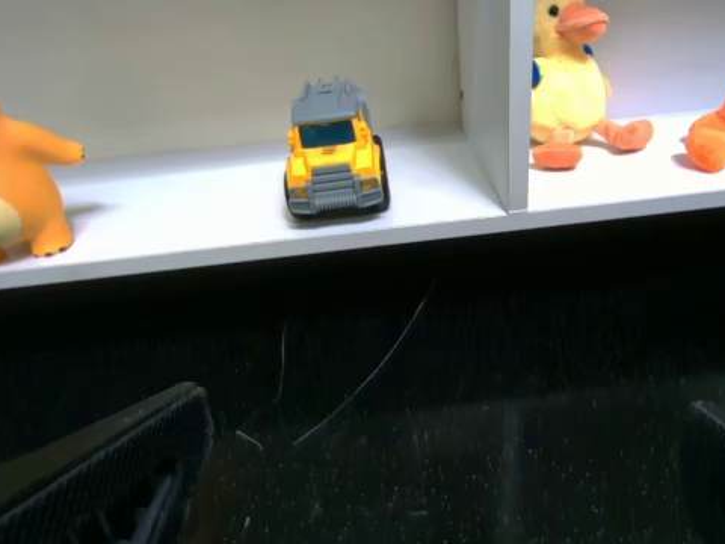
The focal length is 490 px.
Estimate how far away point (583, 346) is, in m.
0.33
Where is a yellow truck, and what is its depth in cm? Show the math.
Pixel: (336, 148)
Edge pixels: (289, 152), (380, 144)
Size in pixels = √((380 - 289)² + (152 - 144)²) = 91 px
Real size ≈ 5.5 cm
Depth = focal length × real size / size in pixels = 490 × 5.5 / 91 = 29.6 cm
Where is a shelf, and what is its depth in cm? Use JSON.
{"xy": [172, 197], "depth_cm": 36.5}
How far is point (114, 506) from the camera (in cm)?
7.3
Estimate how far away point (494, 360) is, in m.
0.32
